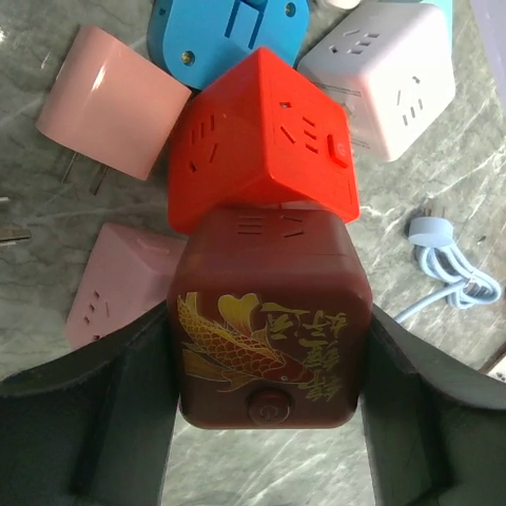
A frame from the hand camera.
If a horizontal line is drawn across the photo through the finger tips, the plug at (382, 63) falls above it.
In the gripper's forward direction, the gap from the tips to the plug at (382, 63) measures 4.2 inches.
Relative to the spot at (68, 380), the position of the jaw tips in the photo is higher.
